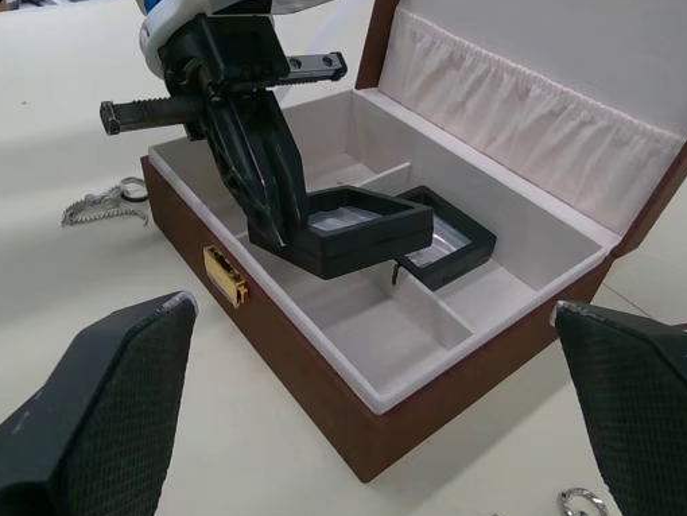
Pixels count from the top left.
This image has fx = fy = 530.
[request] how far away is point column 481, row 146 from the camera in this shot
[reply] Approximately 0.346m
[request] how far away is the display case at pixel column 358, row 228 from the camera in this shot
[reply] Approximately 0.235m
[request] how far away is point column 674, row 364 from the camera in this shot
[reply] Approximately 0.071m
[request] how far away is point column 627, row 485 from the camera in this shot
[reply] Approximately 0.079m
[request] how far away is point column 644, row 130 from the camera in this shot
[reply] Approximately 0.271m
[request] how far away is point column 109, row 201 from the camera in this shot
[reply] Approximately 0.364m
